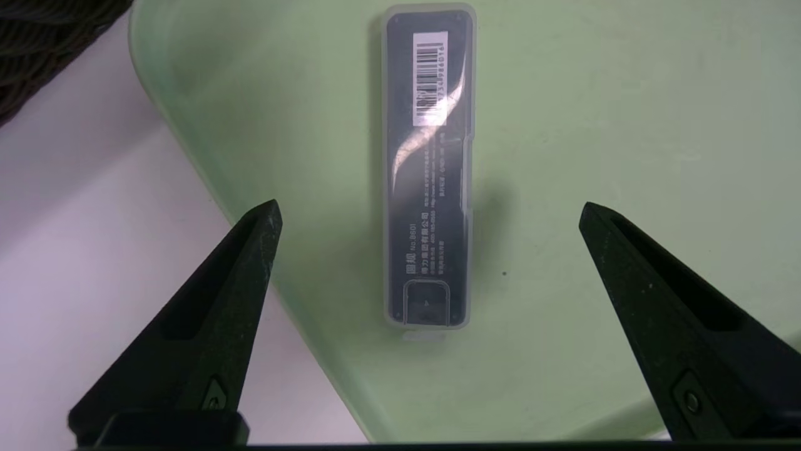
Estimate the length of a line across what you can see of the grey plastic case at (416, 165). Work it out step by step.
Actual size ~ 3.4 cm
Endpoints: (384, 165), (470, 166)
Apparent size = sqrt((470 - 384)**2 + (166 - 165)**2) = 86 px
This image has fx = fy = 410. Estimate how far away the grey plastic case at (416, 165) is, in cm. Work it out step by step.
Distance from the camera = focal length * actual size / apparent size = 410 * 3.4 / 86 = 16.2 cm
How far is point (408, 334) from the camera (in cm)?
18.2
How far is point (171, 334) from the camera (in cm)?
7.6
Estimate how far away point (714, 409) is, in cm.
7.1
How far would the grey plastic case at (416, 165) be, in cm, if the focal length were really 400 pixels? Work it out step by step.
Distance from the camera = focal length * actual size / apparent size = 400 * 3.4 / 86 = 15.8 cm
